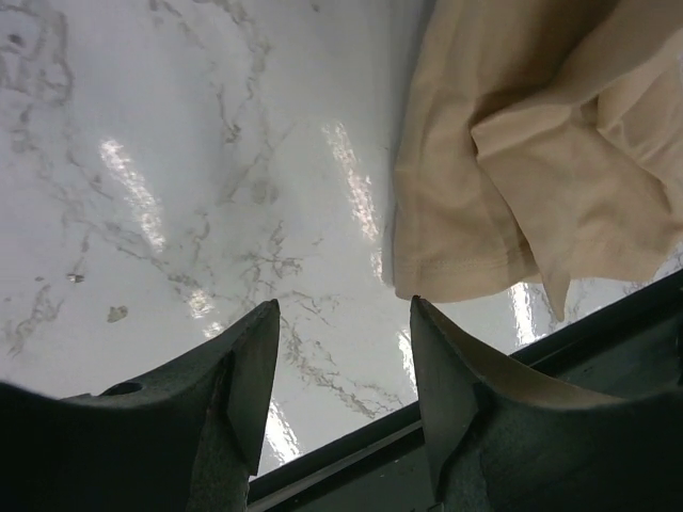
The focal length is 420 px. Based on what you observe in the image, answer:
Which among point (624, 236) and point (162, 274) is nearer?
point (162, 274)

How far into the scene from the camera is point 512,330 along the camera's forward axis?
0.28m

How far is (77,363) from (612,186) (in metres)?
0.31

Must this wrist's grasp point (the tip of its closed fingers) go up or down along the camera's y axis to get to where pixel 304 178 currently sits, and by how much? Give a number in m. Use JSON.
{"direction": "up", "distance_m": 0.057}

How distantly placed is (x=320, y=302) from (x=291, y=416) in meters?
0.08

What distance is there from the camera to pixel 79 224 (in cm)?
18.3

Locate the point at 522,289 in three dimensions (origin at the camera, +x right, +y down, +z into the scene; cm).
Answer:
(11.4, 2.1, 27.2)

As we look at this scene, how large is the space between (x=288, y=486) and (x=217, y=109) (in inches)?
9.35

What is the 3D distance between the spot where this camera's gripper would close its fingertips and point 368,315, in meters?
0.10

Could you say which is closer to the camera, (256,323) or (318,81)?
(256,323)

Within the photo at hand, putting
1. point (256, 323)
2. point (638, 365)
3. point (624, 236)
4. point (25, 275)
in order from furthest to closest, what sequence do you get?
point (638, 365)
point (624, 236)
point (25, 275)
point (256, 323)

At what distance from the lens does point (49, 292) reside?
0.19 metres

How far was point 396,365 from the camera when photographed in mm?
264

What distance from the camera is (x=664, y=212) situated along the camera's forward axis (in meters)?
0.25

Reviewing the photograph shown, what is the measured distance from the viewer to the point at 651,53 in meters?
0.17

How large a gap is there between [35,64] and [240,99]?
3.04 inches

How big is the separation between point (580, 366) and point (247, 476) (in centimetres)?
29.3

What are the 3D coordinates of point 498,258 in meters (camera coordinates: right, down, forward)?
(0.079, 0.000, 0.218)

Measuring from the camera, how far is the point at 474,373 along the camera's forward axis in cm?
8.4

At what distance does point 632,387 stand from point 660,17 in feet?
0.94

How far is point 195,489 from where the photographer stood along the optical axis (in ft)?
0.23

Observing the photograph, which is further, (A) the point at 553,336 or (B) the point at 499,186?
(A) the point at 553,336

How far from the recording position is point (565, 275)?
23.0cm

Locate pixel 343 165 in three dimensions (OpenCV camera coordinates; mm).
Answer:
(-2, -46, 209)

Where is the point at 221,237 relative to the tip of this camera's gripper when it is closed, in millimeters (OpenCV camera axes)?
(-60, -29, 54)

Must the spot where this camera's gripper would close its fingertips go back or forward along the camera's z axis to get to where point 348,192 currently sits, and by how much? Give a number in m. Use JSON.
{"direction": "forward", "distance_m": 0.065}

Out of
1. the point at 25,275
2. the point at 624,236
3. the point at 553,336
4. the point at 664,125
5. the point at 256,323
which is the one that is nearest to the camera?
the point at 256,323
